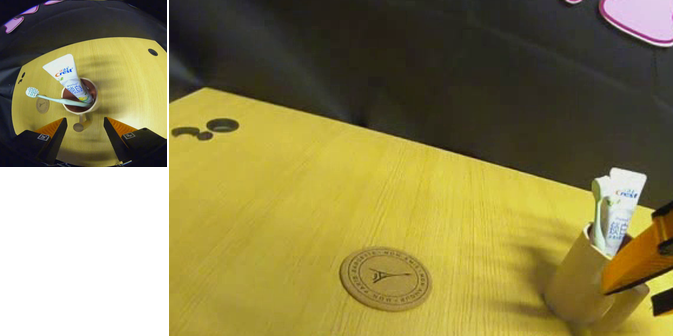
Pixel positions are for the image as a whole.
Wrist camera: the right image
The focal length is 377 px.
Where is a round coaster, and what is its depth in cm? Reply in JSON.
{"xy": [385, 278], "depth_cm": 34.8}
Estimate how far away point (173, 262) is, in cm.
27.2
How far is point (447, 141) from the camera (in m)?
0.649
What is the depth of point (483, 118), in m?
0.616
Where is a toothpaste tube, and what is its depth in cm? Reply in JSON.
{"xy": [619, 205], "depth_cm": 35.9}
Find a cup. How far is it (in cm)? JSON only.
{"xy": [571, 284], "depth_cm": 35.1}
